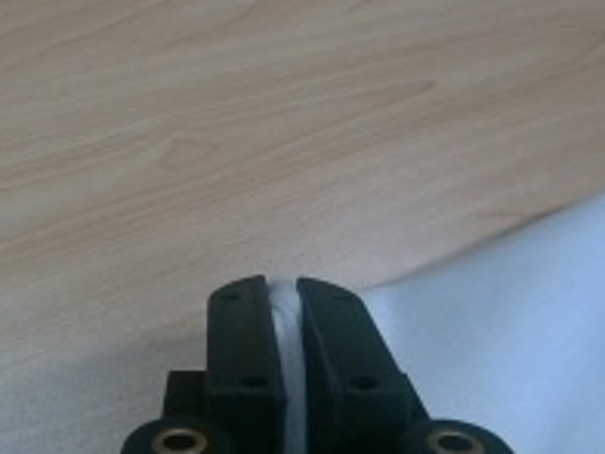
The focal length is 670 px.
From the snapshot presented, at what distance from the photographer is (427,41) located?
280 mm

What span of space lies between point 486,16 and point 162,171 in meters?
0.167

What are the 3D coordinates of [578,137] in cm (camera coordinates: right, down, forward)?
(10.0, -3.2, 26.5)

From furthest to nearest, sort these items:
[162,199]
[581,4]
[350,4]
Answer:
1. [581,4]
2. [350,4]
3. [162,199]

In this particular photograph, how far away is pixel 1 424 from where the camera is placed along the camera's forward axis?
14.8cm

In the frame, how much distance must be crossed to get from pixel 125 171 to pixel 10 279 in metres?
0.050

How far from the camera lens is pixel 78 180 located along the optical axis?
0.197 m

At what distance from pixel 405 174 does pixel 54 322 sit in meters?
0.125

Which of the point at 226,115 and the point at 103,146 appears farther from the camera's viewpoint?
the point at 226,115

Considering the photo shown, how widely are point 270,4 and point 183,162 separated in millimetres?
93

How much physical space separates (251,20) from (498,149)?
0.103m

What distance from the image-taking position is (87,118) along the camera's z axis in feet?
0.698

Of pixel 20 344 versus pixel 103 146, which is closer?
pixel 20 344

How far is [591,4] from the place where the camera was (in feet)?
1.062

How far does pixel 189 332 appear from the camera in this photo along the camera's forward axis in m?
0.176

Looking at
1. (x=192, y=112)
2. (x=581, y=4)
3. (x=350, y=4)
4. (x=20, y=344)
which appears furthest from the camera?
(x=581, y=4)

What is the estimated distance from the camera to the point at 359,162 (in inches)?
9.05

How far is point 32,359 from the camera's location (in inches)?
6.30

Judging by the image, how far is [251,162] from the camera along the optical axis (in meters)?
0.218

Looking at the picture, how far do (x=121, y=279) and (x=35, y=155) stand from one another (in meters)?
0.052

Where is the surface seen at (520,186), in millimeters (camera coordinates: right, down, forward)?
(73, -13, 241)

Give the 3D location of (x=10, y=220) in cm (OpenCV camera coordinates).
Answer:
(-8.4, -0.2, 18.3)

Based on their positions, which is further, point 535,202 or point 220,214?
point 535,202
